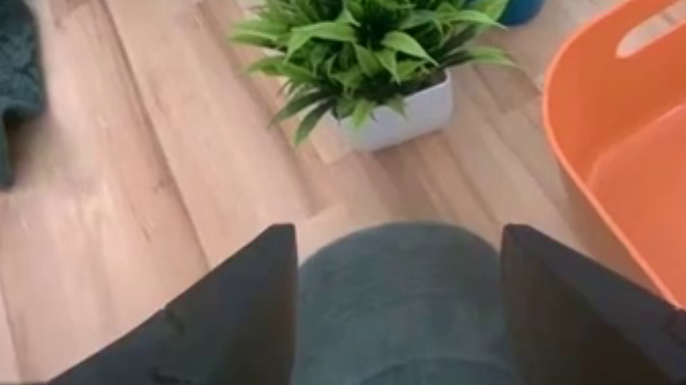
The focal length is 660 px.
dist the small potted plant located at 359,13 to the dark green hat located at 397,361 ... 16.9cm.
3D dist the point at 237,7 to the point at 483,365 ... 31.1cm.
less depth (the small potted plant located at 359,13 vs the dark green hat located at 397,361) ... The small potted plant.
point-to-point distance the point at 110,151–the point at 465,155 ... 24.8cm.
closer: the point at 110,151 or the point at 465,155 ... The point at 465,155.
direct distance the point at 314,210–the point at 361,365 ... 11.2cm.
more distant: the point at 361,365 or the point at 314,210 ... The point at 314,210.
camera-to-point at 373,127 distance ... 37.0cm.
